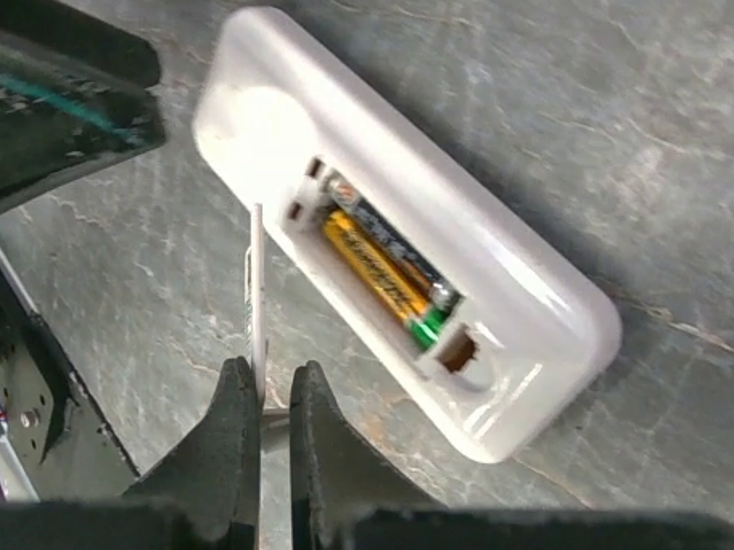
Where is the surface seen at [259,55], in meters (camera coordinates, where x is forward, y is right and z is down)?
(0.180, -0.028, -0.057)

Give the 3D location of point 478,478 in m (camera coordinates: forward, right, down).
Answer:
(0.181, 0.028, 0.052)

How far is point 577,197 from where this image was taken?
0.151 metres

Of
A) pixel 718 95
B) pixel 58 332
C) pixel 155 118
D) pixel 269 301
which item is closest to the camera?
pixel 718 95

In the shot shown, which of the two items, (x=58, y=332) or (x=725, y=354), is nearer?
(x=725, y=354)

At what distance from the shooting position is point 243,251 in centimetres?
22.8

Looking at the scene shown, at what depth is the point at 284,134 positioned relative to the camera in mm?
176

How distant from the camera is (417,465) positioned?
0.194m

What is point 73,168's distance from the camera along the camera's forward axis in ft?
0.515

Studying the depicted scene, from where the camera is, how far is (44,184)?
0.156 meters

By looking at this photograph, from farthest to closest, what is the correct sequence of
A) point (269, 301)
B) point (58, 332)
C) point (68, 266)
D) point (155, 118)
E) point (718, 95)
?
1. point (58, 332)
2. point (68, 266)
3. point (269, 301)
4. point (155, 118)
5. point (718, 95)

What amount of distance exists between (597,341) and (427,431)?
65mm

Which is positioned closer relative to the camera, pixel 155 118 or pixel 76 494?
pixel 155 118

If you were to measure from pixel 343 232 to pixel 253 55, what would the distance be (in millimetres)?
53

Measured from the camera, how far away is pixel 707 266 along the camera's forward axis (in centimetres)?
13.7

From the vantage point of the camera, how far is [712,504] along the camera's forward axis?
5.65 inches

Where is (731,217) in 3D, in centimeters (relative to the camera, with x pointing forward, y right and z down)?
(13.3, 6.5, -1.0)

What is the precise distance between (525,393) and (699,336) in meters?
0.034

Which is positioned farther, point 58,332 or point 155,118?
point 58,332

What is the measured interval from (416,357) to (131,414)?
19.2cm

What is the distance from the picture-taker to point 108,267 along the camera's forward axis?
0.294 meters

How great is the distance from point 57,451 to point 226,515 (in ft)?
1.118

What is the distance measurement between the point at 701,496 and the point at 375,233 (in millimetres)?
86
